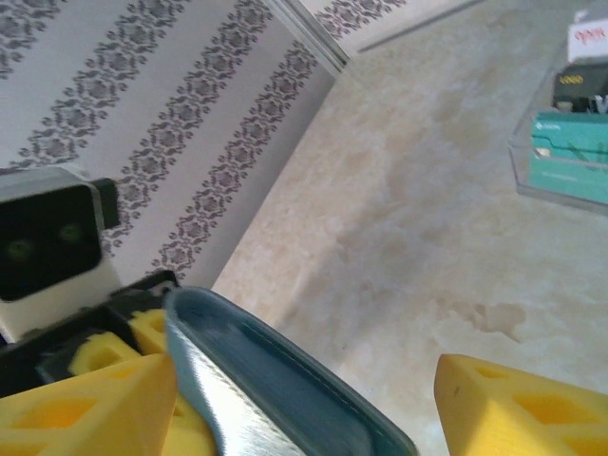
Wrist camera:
side-to-side offset of the teal credit card located at column 568, row 156 from fingertips
(1) left by 19.5 centimetres (2) right by 19.5 centimetres
(2)
Along the line the hand is pointing, how far ahead of the fingertips does the teal credit card located at column 568, row 156 lie?
(1) 31.0 centimetres (2) 19.9 centimetres (3) 74.9 centimetres (4) 48.2 centimetres
(2)
What vertical jog, in the gripper's own frame, puts the fingertips in line with the teal credit card located at column 568, row 156?
up by 0.4 centimetres
